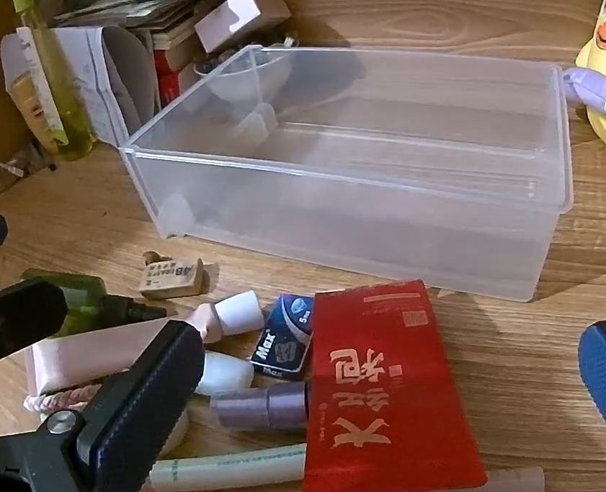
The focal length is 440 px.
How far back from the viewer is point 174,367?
0.100m

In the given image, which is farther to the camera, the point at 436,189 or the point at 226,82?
the point at 226,82

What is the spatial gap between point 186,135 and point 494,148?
0.772 ft

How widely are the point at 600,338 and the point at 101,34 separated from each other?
411mm

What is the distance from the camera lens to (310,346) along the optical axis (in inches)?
8.83

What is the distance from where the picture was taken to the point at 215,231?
0.954 ft

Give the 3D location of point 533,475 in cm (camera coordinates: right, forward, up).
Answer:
(8.6, 14.4, -9.5)

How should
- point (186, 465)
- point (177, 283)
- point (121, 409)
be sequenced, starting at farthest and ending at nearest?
point (177, 283) > point (186, 465) > point (121, 409)

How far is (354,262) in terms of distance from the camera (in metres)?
0.250

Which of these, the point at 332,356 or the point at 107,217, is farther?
the point at 107,217

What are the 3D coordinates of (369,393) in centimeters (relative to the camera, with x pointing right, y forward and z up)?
(2.3, 15.7, -5.5)

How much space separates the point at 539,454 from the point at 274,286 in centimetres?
17.2

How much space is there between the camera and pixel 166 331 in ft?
0.354

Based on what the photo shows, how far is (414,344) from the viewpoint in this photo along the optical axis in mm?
175

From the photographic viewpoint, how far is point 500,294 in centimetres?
21.8

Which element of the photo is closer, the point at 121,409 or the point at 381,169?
the point at 121,409

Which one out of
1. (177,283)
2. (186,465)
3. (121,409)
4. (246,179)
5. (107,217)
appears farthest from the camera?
(107,217)

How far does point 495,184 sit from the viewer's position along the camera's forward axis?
0.289m

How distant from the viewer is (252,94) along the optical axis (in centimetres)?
37.2

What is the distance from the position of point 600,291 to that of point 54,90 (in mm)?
503

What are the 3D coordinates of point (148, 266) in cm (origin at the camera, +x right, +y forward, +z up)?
(-10.4, 28.5, -1.5)

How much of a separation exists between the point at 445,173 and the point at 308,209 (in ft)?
0.426

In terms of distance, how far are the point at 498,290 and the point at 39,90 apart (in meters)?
0.461
